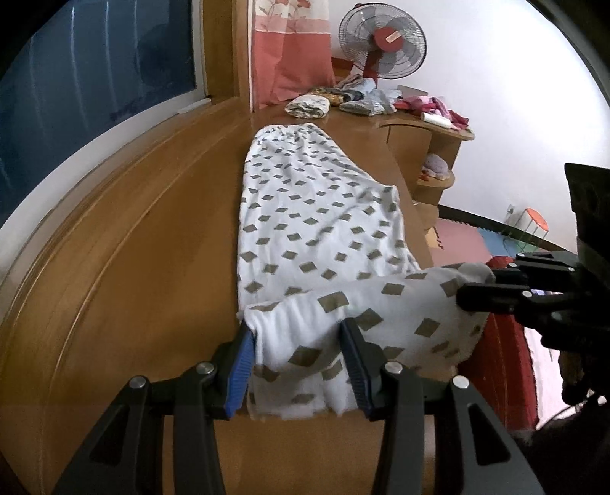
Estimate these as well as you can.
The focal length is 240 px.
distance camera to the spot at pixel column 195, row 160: 418 mm
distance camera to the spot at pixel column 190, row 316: 205 mm
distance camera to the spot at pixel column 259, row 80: 685 mm
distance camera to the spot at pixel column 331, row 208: 302 mm
